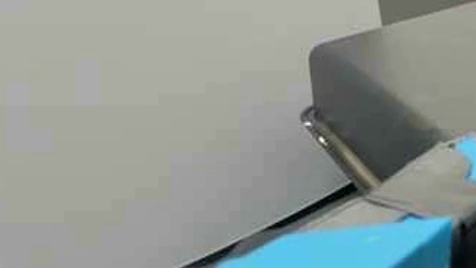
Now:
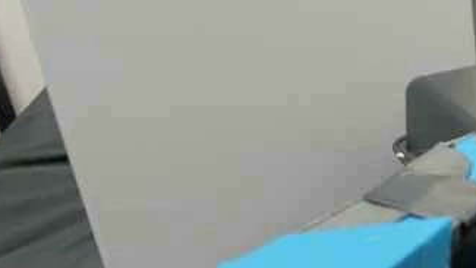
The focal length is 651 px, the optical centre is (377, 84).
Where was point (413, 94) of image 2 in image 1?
[317, 63]
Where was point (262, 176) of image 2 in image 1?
[167, 160]
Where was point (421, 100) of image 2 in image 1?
[325, 69]
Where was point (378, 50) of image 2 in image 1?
[279, 22]
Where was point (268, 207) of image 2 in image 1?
[176, 191]
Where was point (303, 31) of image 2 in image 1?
[197, 6]
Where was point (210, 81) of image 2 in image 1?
[98, 64]
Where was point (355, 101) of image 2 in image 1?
[259, 76]
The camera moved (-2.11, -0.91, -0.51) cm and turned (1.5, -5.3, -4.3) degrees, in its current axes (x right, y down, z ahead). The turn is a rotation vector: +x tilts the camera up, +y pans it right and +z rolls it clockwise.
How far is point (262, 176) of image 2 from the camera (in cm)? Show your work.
Match in image 1: (167, 160)
Lens distortion: small
Without the rotation = (167, 160) rotated by (-1.5, 5.3, 4.3) degrees = (226, 162)
Parallax in x = 226 − 262 = -36 px
Pixels from centre = 226 − 377 = -151 px
Depth = (focal length × move right − pixels from centre × move ahead) ÷ parallax = (651 × (-2.11) − (-151) × (-0.51)) ÷ (-36) = (-1373.61 − 77.01) ÷ (-36) = -1450.62 ÷ (-36) = 40.3 cm
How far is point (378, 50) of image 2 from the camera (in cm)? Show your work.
Match in image 1: (279, 22)
Lens distortion: small
Without the rotation = (279, 22) rotated by (-1.5, 5.3, 4.3) degrees = (344, 35)
Parallax in x = 344 − 378 = -34 px
Pixels from centre = 344 − 377 = -33 px
Depth = (focal length × move right − pixels from centre × move ahead) ÷ parallax = (651 × (-2.11) − (-33) × (-0.51)) ÷ (-34) = (-1373.61 − 16.83) ÷ (-34) = -1390.44 ÷ (-34) = 40.9 cm
